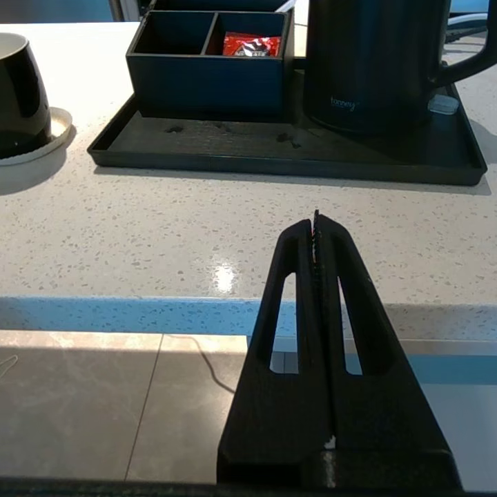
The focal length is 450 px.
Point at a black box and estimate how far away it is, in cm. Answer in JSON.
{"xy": [190, 81], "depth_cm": 46.1}
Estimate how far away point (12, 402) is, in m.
1.179
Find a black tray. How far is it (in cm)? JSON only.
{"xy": [430, 156], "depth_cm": 39.7}
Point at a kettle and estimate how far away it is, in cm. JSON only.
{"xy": [377, 73], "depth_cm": 39.9}
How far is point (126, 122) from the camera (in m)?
0.471
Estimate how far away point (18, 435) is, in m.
1.132
